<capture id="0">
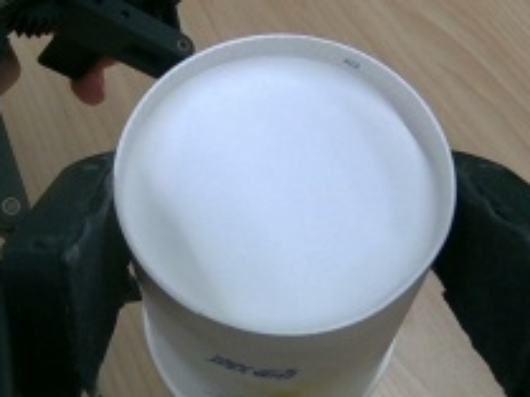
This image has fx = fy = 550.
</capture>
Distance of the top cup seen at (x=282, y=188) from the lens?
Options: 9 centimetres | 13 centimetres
9 centimetres

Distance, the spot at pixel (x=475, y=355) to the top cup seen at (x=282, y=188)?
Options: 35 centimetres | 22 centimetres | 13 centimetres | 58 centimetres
22 centimetres

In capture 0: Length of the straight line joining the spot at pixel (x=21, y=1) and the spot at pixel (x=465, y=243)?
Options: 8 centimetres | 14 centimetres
14 centimetres

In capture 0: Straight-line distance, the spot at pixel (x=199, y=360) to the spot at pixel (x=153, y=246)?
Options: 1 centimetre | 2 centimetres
2 centimetres

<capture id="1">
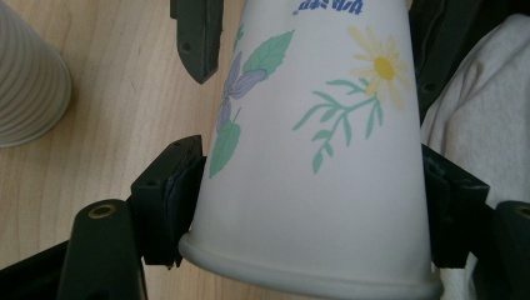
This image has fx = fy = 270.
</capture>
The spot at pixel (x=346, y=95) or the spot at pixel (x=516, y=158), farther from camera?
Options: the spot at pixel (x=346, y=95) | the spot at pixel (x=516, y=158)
the spot at pixel (x=516, y=158)

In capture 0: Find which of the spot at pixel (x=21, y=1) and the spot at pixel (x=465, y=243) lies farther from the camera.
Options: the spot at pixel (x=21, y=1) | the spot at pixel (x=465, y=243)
the spot at pixel (x=21, y=1)

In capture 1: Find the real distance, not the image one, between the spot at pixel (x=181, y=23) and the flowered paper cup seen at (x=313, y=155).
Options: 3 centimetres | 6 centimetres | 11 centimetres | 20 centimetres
6 centimetres

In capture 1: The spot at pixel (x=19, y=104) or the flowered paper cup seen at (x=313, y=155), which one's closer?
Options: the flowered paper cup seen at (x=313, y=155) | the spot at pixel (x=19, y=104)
the flowered paper cup seen at (x=313, y=155)

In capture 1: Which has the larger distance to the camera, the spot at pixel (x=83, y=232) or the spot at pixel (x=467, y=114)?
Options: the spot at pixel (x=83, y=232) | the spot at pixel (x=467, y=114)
the spot at pixel (x=467, y=114)

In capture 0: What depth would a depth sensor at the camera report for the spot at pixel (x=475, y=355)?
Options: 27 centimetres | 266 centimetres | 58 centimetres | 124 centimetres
27 centimetres

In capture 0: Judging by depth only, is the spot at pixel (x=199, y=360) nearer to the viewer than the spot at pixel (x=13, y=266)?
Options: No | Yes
No

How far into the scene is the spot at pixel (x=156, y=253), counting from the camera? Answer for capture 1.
6 centimetres

